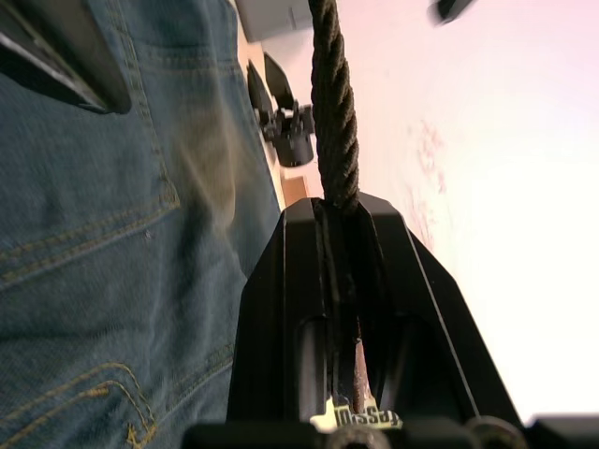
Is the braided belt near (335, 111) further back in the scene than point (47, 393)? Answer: no
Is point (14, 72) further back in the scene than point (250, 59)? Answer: no
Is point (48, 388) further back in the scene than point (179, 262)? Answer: no
